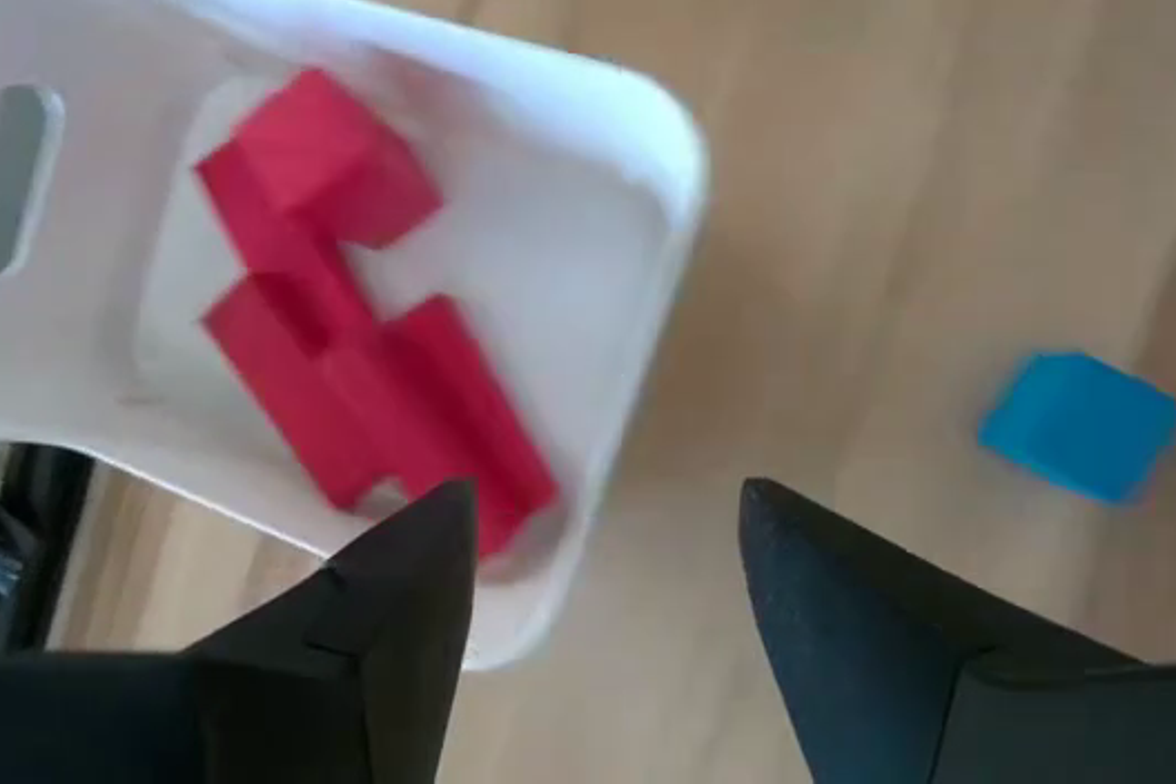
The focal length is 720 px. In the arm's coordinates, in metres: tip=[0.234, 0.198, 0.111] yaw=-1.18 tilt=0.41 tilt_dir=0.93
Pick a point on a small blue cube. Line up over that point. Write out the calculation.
Small blue cube: at (1081, 424)
Spot straight below the gripper: (674, 448)
Offset right in the image ~ 0.106 m
Offset up in the image ~ 0.010 m
Image right, in the arm's axes = (cos(yaw), sin(yaw)) = (cos(-1.18), sin(-1.18)) = (0.381, -0.925)
Image up, in the arm's axes = (-sin(yaw), cos(yaw)) = (0.925, 0.381)
Move = offset right * image right + offset up * image up = 0.106 * (0.381, -0.925) + 0.010 * (0.925, 0.381) = (0.050, -0.094) m
Goal = tip + move = (0.234, 0.198) + (0.050, -0.094) = (0.284, 0.104) m
Length of the move = sqrt(0.050**2 + (-0.094)**2) = 0.106 m
Lined up to begin with (within 0.02 m)? 0.106 >= 0.02, so no
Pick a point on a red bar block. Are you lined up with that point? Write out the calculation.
Red bar block: at (270, 337)
Spot straight below the gripper: (674, 448)
Offset right in the image ~ -0.121 m
Offset up in the image ~ 0.036 m
Image right, in the arm's axes = (cos(yaw), sin(yaw)) = (cos(-1.18), sin(-1.18)) = (0.381, -0.925)
Image up, in the arm's axes = (-sin(yaw), cos(yaw)) = (0.925, 0.381)
Move = offset right * image right + offset up * image up = -0.121 * (0.381, -0.925) + 0.036 * (0.925, 0.381) = (-0.013, 0.126) m
Goal = tip + move = (0.234, 0.198) + (-0.013, 0.126) = (0.221, 0.324) m
Length of the move = sqrt((-0.013)**2 + 0.126**2) = 0.127 m
Lined up (within 0.02 m)? 0.127 >= 0.02, so no
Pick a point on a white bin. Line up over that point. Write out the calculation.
White bin: at (52, 353)
Spot straight below the gripper: (674, 448)
Offset right in the image ~ -0.201 m
Offset up in the image ~ 0.032 m
Image right, in the arm's axes = (cos(yaw), sin(yaw)) = (cos(-1.18), sin(-1.18)) = (0.381, -0.925)
Image up, in the arm's axes = (-sin(yaw), cos(yaw)) = (0.925, 0.381)
Move = offset right * image right + offset up * image up = -0.201 * (0.381, -0.925) + 0.032 * (0.925, 0.381) = (-0.047, 0.198) m
Goal = tip + move = (0.234, 0.198) + (-0.047, 0.198) = (0.187, 0.396) m
Length of the move = sqrt((-0.047)**2 + 0.198**2) = 0.204 m
Lined up to begin with (within 0.02 m)? 0.204 >= 0.02, so no
